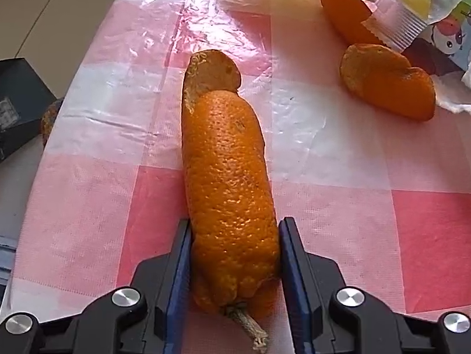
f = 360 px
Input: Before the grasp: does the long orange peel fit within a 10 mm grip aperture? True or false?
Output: False
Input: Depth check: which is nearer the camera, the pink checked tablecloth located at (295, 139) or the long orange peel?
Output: The long orange peel
